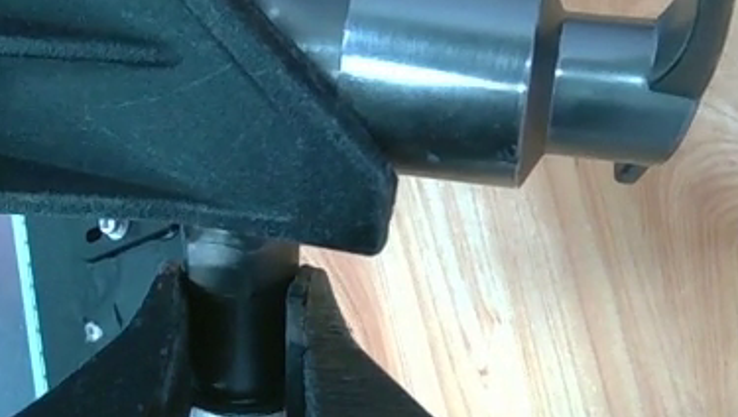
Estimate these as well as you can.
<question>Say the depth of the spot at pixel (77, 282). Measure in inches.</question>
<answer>Its depth is about 14.9 inches.</answer>
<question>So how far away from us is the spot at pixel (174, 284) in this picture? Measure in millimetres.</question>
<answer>Close to 130 millimetres.</answer>
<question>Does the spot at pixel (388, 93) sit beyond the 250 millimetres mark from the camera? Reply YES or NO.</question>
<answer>NO.</answer>
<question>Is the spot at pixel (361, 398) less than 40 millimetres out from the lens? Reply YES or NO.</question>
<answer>NO.</answer>
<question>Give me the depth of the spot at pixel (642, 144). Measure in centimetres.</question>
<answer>Estimated at 10.9 centimetres.</answer>
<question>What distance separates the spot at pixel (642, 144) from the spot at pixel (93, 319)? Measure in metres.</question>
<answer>Looks like 0.312 metres.</answer>
